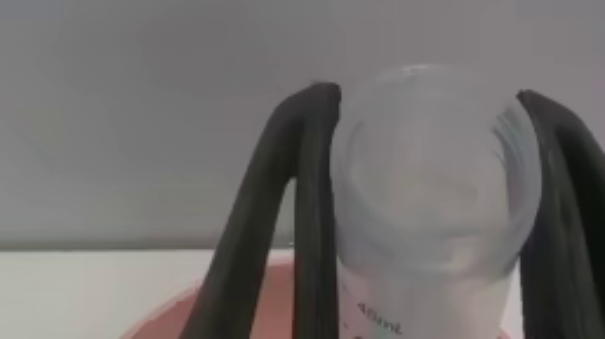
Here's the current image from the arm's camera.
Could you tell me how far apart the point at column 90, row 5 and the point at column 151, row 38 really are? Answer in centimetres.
approximately 2.3 centimetres
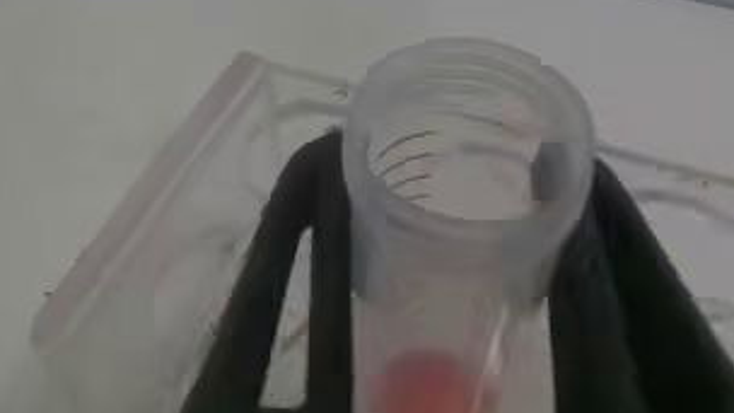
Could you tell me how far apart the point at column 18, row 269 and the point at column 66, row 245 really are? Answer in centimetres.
approximately 1.5 centimetres
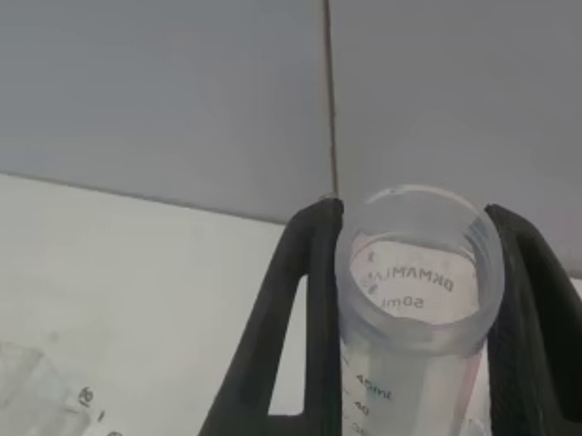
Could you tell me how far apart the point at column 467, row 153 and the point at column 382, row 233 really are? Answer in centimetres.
approximately 27.4 centimetres
